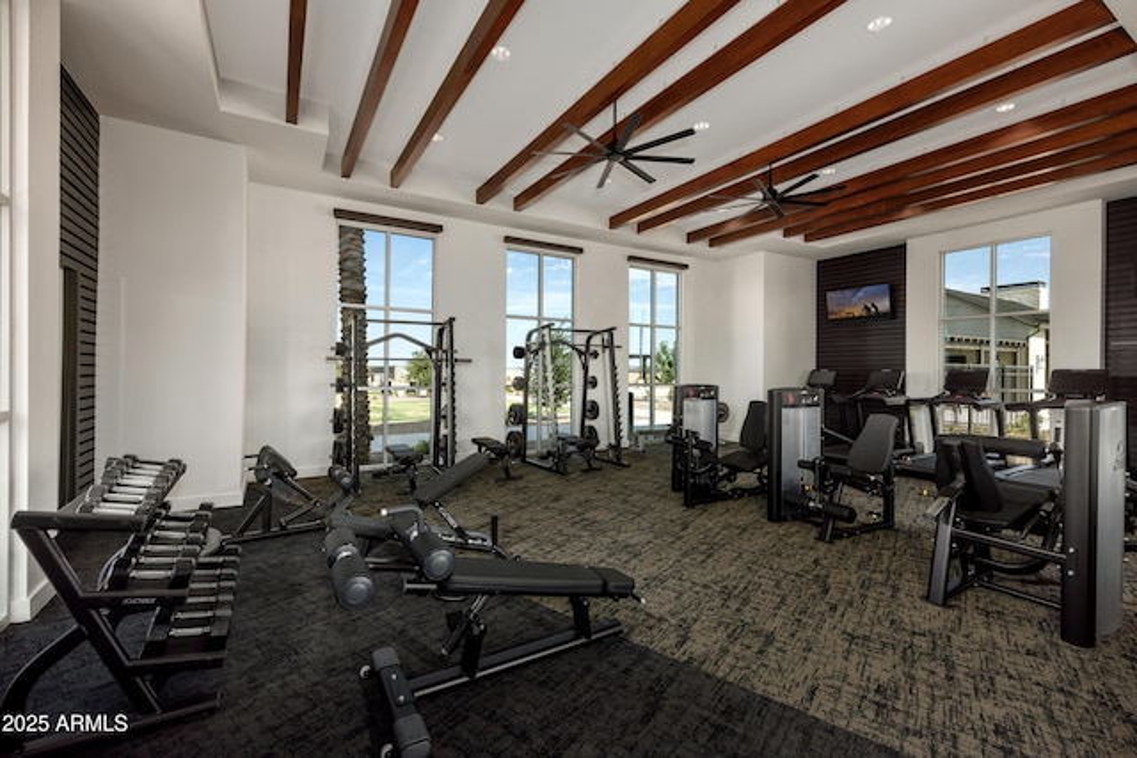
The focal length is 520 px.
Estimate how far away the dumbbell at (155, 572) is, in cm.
200.6
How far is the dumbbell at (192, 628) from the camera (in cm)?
196.2
